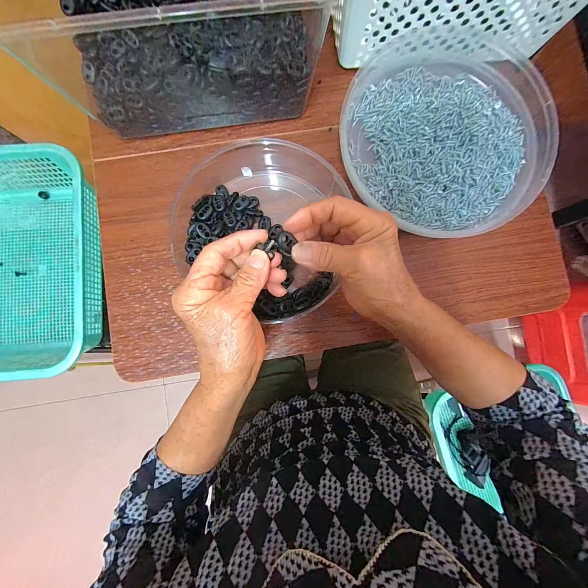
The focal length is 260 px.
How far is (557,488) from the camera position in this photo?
7.25 inches

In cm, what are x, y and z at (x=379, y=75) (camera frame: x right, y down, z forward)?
(10.6, -27.2, 31.9)

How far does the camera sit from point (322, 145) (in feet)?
1.10

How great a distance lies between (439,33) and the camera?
0.31 m

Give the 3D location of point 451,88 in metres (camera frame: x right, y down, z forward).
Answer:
(0.199, -0.261, 0.324)

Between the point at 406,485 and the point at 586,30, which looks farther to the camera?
the point at 586,30

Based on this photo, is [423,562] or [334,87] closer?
[423,562]

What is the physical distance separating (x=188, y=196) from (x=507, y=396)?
1.322 feet

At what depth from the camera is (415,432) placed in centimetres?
36.7

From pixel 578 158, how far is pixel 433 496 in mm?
634

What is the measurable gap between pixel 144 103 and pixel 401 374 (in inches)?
20.27

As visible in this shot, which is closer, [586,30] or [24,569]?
[586,30]

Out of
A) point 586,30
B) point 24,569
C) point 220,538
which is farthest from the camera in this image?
point 24,569

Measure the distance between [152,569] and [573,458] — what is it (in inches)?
13.17

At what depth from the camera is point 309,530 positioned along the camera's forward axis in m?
0.20

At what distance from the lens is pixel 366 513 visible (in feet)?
0.68

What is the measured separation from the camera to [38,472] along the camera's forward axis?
915mm

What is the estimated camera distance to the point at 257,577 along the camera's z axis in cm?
17.6

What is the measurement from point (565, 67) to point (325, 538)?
82.3 centimetres

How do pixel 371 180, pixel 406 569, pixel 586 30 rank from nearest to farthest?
pixel 406 569 < pixel 371 180 < pixel 586 30

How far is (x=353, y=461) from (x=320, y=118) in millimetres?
412

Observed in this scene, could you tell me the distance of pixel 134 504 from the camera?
0.23m

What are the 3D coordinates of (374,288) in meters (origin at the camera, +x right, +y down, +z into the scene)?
(0.061, -0.004, 0.195)
